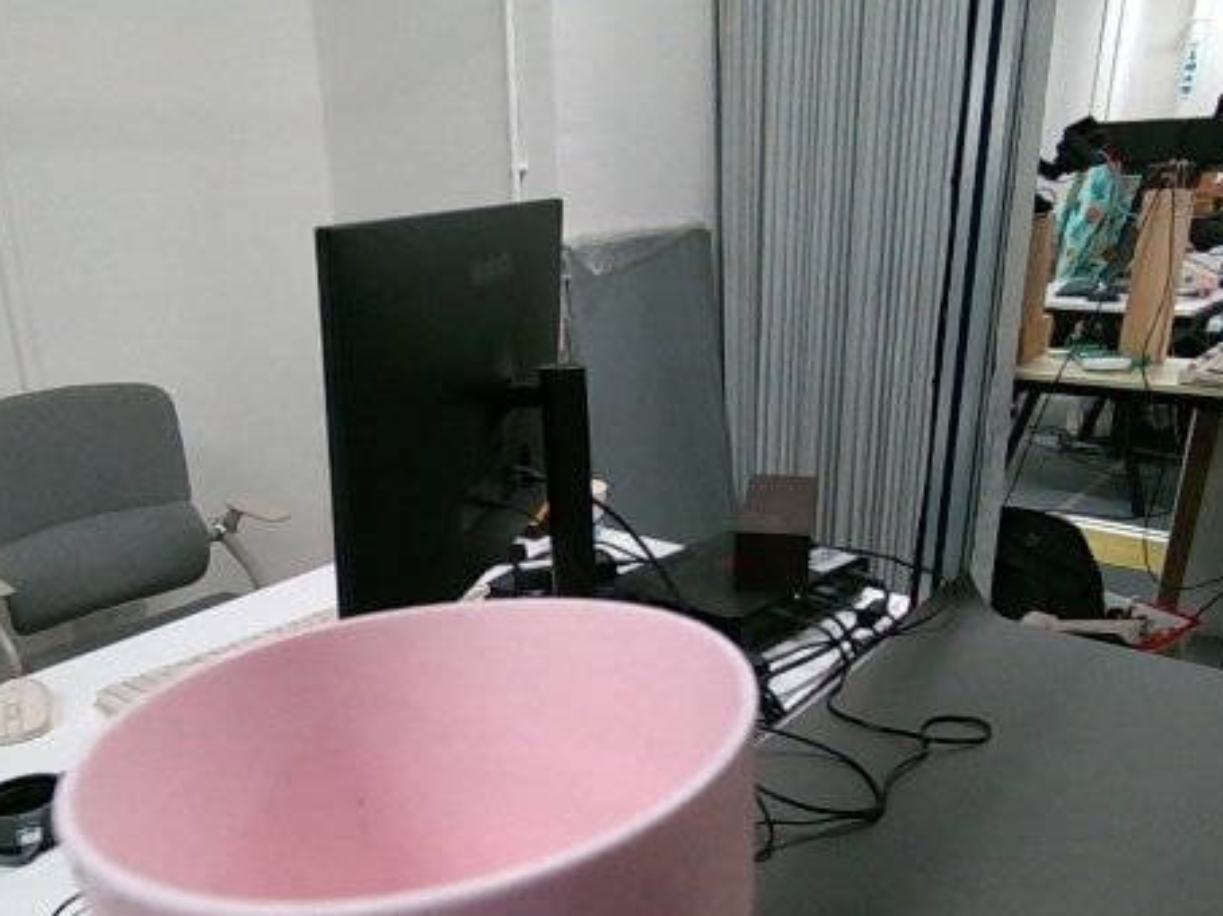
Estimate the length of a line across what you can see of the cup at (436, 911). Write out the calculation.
True size ≈ 5.8 cm
Endpoints: (92, 911), (750, 911)
Apparent size = 750 − 92 = 658 px
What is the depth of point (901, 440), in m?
2.347
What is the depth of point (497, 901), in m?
0.077
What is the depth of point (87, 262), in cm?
214.0
